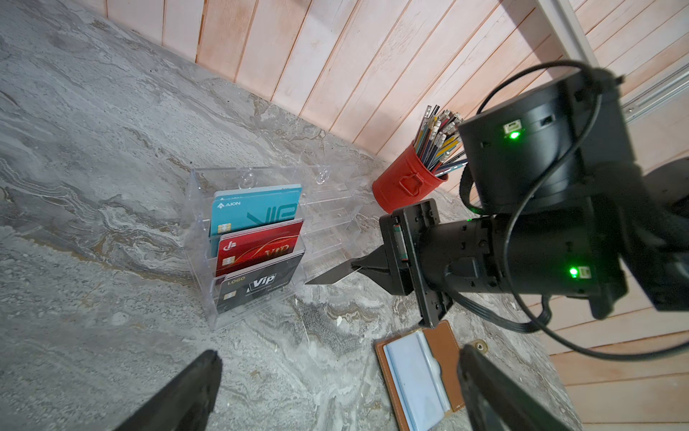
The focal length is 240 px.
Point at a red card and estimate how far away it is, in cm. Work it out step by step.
Pixel: (247, 247)
Edges: (218, 256), (299, 232)
Apparent size = sqrt((299 - 218)^2 + (256 - 232)^2) = 84 px
Actual size ≈ 8.0 cm
Distance from the camera = focal length * actual size / apparent size = 240 * 8.0 / 84 = 22.9 cm
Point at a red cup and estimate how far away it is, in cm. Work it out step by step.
Pixel: (407, 181)
Edges: (382, 208), (424, 166)
Apparent size = sqrt((424 - 382)^2 + (208 - 166)^2) = 59 px
Actual size ≈ 11.3 cm
Distance from the camera = focal length * actual size / apparent size = 240 * 11.3 / 59 = 46.0 cm
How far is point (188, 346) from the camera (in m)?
0.21
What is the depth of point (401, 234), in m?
0.21
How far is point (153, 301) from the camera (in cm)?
21.4
